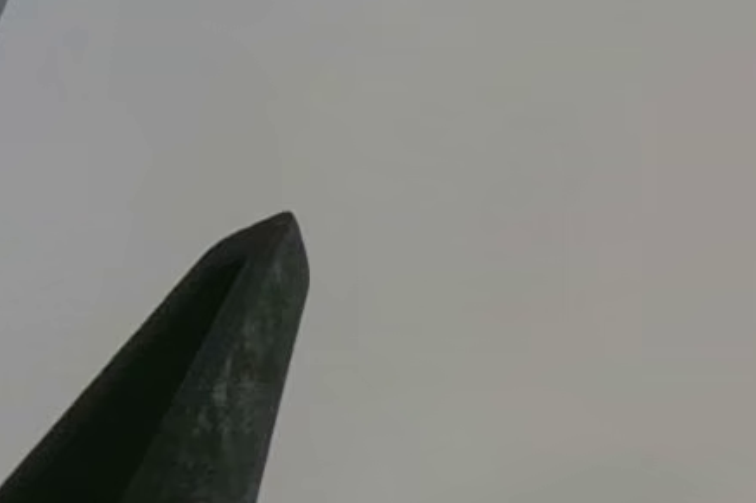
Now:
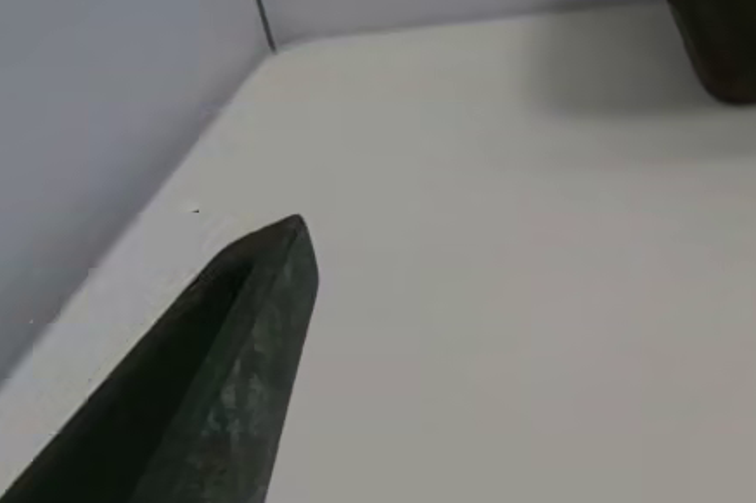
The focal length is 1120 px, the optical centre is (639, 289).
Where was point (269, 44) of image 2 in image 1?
out of view
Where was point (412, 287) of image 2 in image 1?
out of view
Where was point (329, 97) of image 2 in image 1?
out of view
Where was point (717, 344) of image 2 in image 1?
out of view
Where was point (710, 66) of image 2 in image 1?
out of view
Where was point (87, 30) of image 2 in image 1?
out of view
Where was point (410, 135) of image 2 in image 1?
out of view
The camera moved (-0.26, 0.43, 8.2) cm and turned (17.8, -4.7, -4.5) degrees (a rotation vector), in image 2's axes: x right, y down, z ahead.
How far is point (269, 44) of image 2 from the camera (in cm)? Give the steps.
Same point in image 1: out of view, so can't triangulate
Depth ≈ 66.4 cm
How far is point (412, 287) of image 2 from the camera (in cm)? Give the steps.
Same point in image 1: out of view, so can't triangulate
Depth ≈ 40.8 cm
